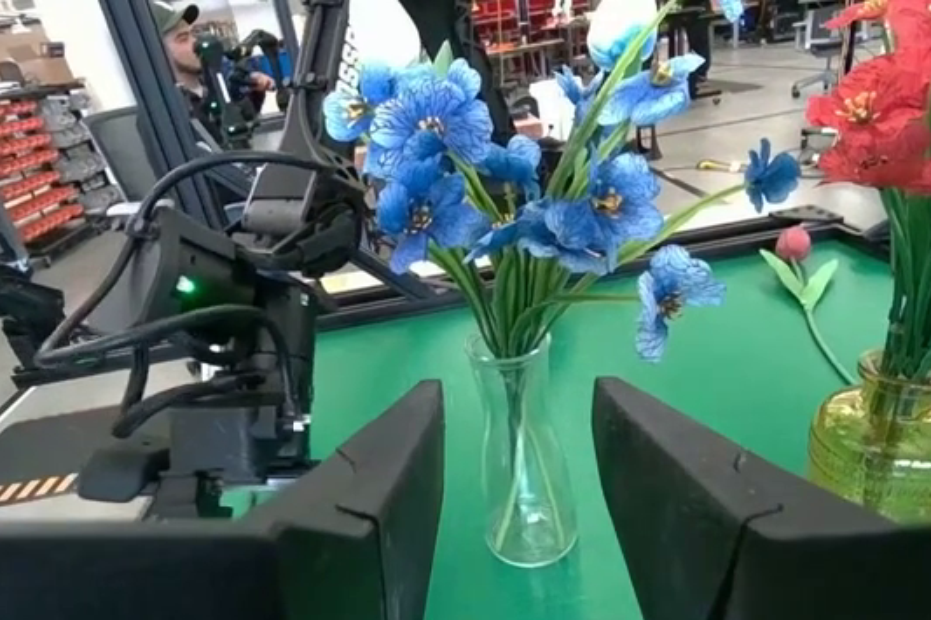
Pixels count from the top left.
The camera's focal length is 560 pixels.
Which way should you move, and how far in each direction, so you point directly at the amber vase at pixel <895, 449>?
A: left by 188 mm, then up by 93 mm B: right by 188 mm, then up by 93 mm C: left by 188 mm, then down by 93 mm D: right by 188 mm, then down by 93 mm
D
